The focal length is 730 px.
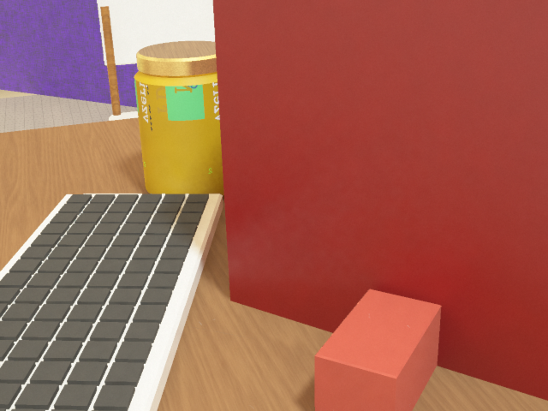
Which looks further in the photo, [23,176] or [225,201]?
[23,176]

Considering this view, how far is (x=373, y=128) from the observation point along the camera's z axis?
0.365m

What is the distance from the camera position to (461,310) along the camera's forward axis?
1.228 feet

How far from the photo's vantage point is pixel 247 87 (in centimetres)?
39.9

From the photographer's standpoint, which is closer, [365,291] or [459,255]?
[459,255]

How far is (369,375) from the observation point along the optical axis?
0.330 metres

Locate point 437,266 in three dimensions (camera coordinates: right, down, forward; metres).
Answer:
(0.083, 0.031, 0.373)

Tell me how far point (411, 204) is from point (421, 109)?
0.163ft

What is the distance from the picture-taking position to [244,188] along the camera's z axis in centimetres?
42.5

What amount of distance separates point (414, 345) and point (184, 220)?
0.787 ft

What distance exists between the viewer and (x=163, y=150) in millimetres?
588

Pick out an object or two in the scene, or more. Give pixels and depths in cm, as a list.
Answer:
- box (378, 355): 33.8 cm
- keyboard (102, 300): 43.4 cm

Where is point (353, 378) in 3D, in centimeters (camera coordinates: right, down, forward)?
(3.6, 7.9, 33.5)

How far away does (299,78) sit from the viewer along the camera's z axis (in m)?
0.379

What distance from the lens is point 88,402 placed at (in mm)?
347

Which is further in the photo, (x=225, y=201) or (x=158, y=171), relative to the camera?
(x=158, y=171)

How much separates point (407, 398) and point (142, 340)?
5.67 inches

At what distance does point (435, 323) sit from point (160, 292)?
16.5cm
